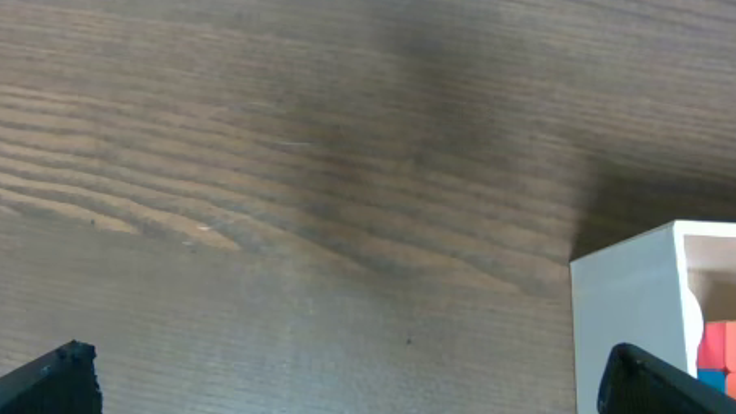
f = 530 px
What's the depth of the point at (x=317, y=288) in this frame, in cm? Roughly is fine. 30 cm.
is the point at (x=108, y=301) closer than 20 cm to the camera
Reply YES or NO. NO.
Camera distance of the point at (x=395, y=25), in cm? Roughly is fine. 34 cm or so.
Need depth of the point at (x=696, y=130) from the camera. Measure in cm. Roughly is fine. It's roughly 33 cm from the lens.
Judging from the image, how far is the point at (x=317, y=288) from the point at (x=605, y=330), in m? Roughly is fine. Looks like 0.15 m.
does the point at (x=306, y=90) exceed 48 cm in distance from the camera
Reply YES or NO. NO.
